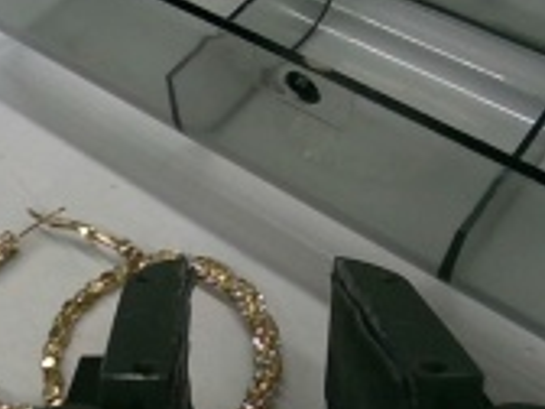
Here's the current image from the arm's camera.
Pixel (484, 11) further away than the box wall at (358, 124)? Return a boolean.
True
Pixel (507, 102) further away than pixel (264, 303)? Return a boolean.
True
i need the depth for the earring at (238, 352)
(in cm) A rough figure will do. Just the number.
13
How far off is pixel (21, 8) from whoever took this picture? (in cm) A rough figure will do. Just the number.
15
